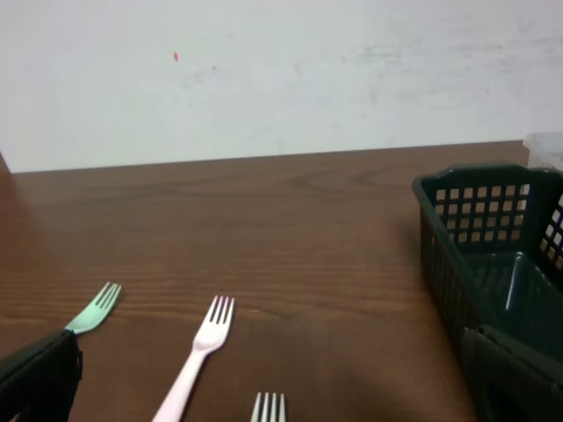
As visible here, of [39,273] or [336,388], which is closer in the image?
[336,388]

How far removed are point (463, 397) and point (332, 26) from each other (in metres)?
0.456

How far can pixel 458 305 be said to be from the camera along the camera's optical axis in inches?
9.82

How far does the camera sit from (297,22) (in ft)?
1.674

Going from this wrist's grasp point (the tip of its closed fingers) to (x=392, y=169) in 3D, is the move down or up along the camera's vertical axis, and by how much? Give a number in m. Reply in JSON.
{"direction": "up", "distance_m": 0.093}

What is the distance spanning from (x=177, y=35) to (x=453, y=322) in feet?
1.616

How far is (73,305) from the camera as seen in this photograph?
0.360 m

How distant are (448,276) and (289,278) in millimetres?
151

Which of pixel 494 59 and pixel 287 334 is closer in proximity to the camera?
pixel 287 334

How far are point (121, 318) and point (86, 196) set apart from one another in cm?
29.0

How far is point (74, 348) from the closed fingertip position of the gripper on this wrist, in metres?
0.050

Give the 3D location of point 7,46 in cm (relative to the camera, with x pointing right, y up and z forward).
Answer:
(-40.0, 24.1, 54.8)

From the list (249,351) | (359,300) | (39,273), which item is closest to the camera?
(249,351)

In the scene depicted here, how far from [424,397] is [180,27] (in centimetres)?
52.0

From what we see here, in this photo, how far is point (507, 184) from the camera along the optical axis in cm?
32.8

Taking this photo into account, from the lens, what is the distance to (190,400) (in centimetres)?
26.6

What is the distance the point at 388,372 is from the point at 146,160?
20.26 inches

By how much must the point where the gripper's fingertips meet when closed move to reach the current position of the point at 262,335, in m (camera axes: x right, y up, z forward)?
(-0.014, -0.068, 0.215)

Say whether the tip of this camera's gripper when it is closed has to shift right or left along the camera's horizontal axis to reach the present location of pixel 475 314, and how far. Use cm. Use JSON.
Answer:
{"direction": "right", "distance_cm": 10.9}

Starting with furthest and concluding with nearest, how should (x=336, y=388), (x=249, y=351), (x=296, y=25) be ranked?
(x=296, y=25), (x=249, y=351), (x=336, y=388)

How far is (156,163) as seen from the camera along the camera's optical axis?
25.17 inches

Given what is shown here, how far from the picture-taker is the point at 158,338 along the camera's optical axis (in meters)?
0.317

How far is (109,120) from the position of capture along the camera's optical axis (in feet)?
1.972

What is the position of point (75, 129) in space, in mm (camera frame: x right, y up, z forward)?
(-334, 132, 613)

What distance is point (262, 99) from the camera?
570 millimetres

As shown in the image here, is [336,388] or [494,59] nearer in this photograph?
[336,388]

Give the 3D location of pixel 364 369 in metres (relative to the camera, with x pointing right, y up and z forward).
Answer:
(0.060, -0.115, 0.275)
